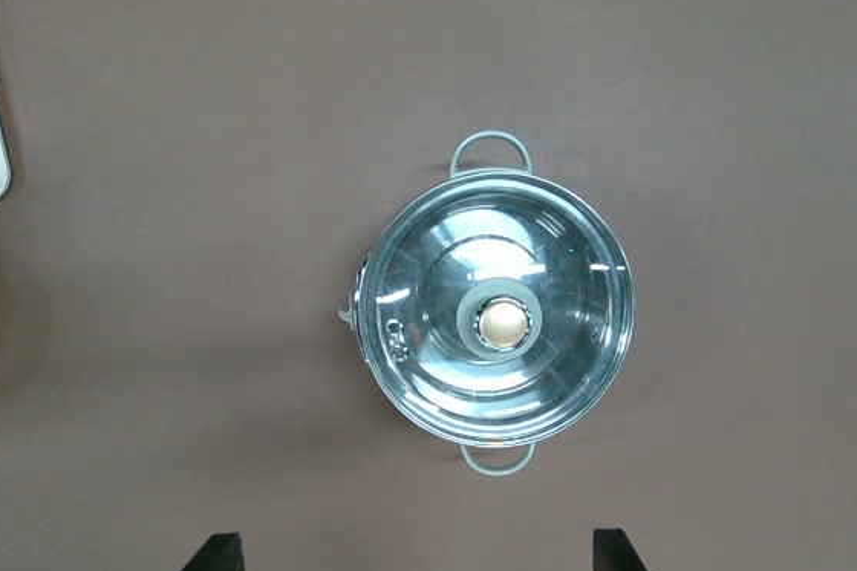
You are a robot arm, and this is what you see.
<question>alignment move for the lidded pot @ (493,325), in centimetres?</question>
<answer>4.1 cm to the right, then 2.5 cm up</answer>
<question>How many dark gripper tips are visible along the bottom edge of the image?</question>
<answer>Two gripper tips.</answer>
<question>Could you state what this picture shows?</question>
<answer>The picture shows an overhead view of a round pot with a clear lid on a plain brownish surface, with dark gripper tips at the bottom edge.</answer>
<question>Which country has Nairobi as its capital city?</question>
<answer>Nairobi is the capital city of Kenya.</answer>
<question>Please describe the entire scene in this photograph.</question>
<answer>A round pot with a transparent lid rests on a plain brownish-grey surface and is viewed from above. The lid has a central knob, and a looped handle extends from each of two opposite sides of the pot. Two dark gripper tips are visible along the bottom edge, and part of a pale object appears at the left edge.</answer>
